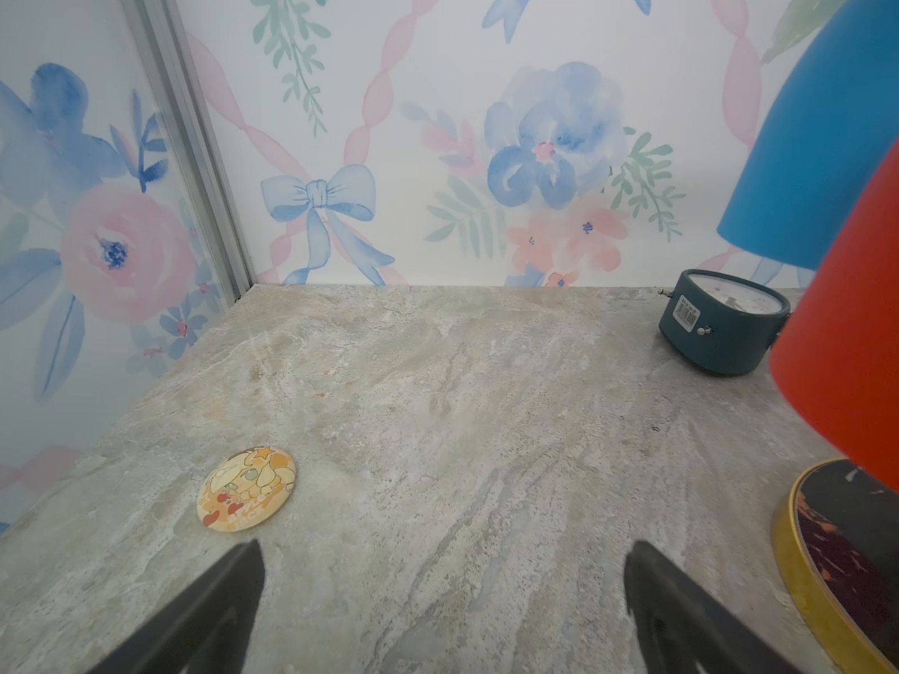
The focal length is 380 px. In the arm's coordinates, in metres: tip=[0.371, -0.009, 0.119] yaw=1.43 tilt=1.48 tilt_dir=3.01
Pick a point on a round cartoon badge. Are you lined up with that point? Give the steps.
Round cartoon badge: pixel (245, 489)
Going straight down, the gripper lands: below the picture
Gap right in the picture: about -0.125 m
Gap up in the picture: about 0.105 m
Picture right, in the arm's axes = (cos(yaw), sin(yaw)) = (cos(1.43), sin(1.43)) = (0.140, 0.990)
Picture up, in the arm's axes = (-sin(yaw), cos(yaw)) = (-0.990, 0.140)
Move = gap right * picture right + gap up * picture up = -0.125 * (0.140, 0.990) + 0.105 * (-0.990, 0.140) = (-0.121, -0.109) m
New position = tip + move = (0.371, -0.009) + (-0.121, -0.109) = (0.250, -0.118) m
Length of the move = sqrt((-0.121)^2 + (-0.109)^2) = 0.163 m
Lined up (within 0.02 m)? 0.163 >= 0.02, so no
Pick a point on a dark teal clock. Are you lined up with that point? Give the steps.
Dark teal clock: pixel (722, 326)
Going straight down, the gripper lands: below the picture
Gap right in the picture: about 0.224 m
Gap up in the picture: about 0.208 m
Picture right, in the arm's axes = (cos(yaw), sin(yaw)) = (cos(1.43), sin(1.43)) = (0.140, 0.990)
Picture up, in the arm's axes = (-sin(yaw), cos(yaw)) = (-0.990, 0.140)
Move = gap right * picture right + gap up * picture up = 0.224 * (0.140, 0.990) + 0.208 * (-0.990, 0.140) = (-0.175, 0.251) m
New position = tip + move = (0.371, -0.009) + (-0.175, 0.251) = (0.196, 0.242) m
Length of the move = sqrt((-0.175)^2 + 0.251^2) = 0.306 m
Lined up (within 0.02 m)? 0.306 >= 0.02, so no
